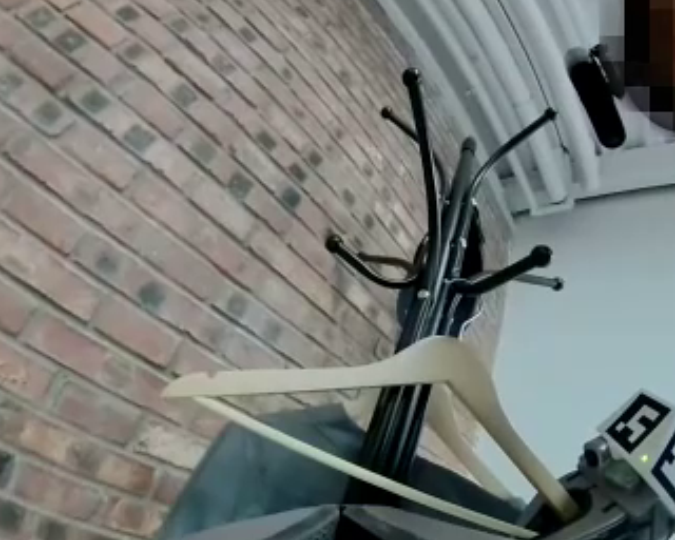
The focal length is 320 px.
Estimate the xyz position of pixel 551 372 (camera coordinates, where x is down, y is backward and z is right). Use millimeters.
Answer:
(360, -1058, 841)

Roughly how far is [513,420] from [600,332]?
50.6 centimetres

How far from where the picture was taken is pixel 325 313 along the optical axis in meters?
0.624

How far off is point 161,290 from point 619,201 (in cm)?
195.5

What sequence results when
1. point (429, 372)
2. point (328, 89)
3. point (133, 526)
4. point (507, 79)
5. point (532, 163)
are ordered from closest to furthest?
point (429, 372)
point (133, 526)
point (328, 89)
point (507, 79)
point (532, 163)

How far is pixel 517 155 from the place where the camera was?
1.363 meters

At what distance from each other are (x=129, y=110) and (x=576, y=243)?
1.725 m

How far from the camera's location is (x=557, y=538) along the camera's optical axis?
0.165 meters

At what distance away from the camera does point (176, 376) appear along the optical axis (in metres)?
0.406

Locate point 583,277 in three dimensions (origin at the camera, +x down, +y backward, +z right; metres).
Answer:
(-0.019, -1.235, 1.089)

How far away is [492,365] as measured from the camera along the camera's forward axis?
3.918ft

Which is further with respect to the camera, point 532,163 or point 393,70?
point 532,163

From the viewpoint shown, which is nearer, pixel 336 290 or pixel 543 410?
pixel 336 290

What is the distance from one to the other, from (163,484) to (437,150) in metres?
1.216

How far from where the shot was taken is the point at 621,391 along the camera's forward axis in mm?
853

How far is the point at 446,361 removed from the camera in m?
0.268

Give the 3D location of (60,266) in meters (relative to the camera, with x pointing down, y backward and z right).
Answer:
(-0.023, -0.336, -0.349)

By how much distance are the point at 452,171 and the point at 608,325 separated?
862 mm

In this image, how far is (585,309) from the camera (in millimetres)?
1140

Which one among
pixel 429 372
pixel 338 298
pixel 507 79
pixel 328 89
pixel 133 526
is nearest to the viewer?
pixel 429 372

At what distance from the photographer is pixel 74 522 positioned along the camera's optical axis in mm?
253

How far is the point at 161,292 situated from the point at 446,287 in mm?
378
